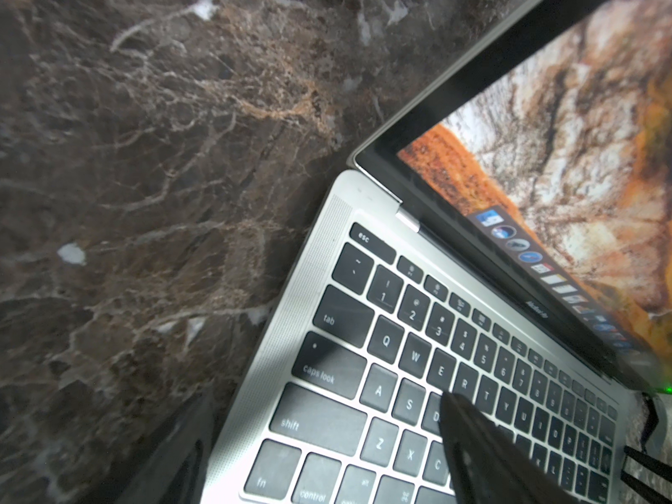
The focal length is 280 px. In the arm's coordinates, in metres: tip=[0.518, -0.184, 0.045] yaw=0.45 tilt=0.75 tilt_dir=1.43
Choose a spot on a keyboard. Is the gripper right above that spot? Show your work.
Keyboard: pixel (400, 343)
Spot straight below the gripper: (310, 390)
Error right in the image ≈ 0.043 m
Error up in the image ≈ 0.013 m
Image right, in the arm's axes = (cos(yaw), sin(yaw)) = (cos(0.45), sin(0.45)) = (0.900, 0.435)
Image up, in the arm's axes = (-sin(yaw), cos(yaw)) = (-0.435, 0.900)
Move = error right × image right + error up × image up = 0.043 × (0.900, 0.435) + 0.013 × (-0.435, 0.900) = (0.033, 0.030) m
Target = tip + move = (0.518, -0.184) + (0.033, 0.030) = (0.551, -0.154) m
Distance to move = √(0.033² + 0.030²) = 0.045 m
Lined up (within 0.02 m)? 0.045 ≥ 0.02, so no
